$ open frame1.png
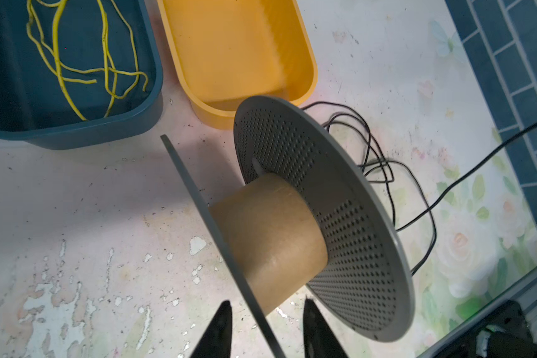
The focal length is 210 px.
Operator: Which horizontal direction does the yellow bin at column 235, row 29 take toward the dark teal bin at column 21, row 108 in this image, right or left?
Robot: Left.
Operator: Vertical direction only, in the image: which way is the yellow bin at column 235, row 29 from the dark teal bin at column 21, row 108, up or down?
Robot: Up.
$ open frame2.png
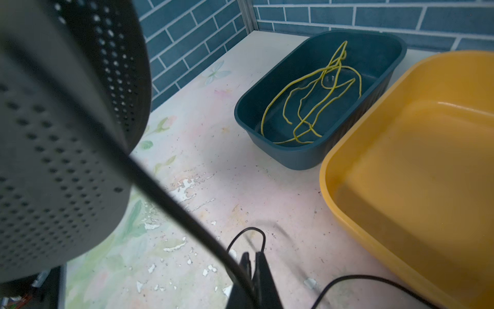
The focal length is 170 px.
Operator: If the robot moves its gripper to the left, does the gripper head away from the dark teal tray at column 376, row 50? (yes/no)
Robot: Yes.
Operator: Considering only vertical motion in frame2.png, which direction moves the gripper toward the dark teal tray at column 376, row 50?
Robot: Up.
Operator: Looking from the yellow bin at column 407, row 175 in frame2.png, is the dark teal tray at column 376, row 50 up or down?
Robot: Up.
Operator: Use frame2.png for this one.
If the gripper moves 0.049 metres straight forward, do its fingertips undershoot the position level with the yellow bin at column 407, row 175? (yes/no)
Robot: Yes.
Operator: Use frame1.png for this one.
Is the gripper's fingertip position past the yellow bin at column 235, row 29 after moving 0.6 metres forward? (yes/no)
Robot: Yes.
